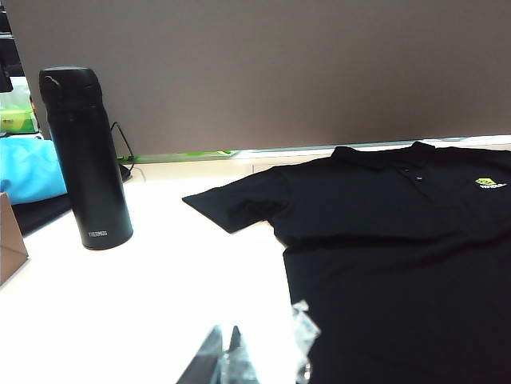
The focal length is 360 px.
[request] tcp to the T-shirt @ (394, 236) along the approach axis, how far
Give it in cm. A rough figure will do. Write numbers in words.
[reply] Twenty-nine centimetres.
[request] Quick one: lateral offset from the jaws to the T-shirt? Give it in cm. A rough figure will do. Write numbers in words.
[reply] Sixteen centimetres right.
